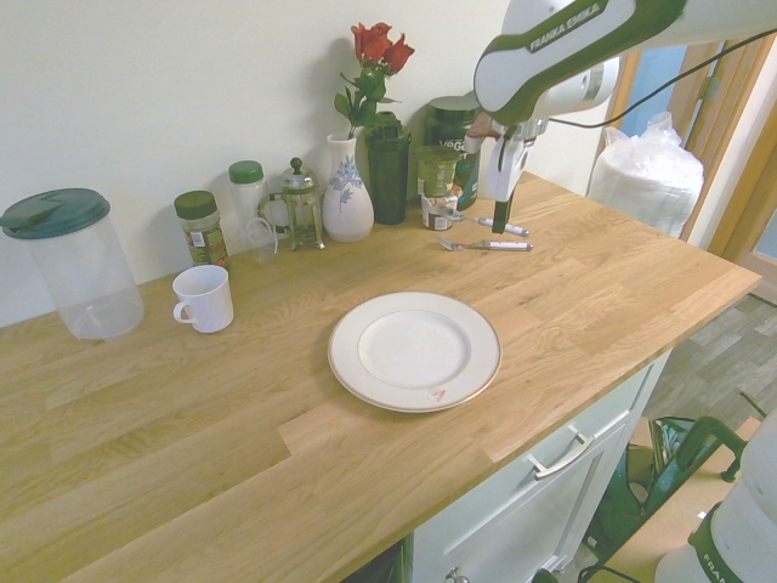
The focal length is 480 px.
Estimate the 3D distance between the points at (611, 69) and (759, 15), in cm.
18.7
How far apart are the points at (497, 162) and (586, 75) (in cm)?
14.7
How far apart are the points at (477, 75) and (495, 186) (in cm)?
15.8
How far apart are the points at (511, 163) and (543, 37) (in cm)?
19.5
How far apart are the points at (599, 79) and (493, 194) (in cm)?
19.0
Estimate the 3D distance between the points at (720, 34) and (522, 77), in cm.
17.2
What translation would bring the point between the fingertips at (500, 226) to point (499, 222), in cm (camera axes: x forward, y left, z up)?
-1.5, 0.6, 0.4
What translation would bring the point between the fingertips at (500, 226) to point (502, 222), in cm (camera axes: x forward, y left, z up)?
-1.8, 0.2, 0.4
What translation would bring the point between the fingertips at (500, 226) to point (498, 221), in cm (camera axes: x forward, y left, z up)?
-1.6, 0.8, 0.6
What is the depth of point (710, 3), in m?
0.366
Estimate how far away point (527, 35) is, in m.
0.485
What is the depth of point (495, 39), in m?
0.521
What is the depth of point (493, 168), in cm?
65.2
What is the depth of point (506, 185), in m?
0.660
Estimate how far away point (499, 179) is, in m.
0.655
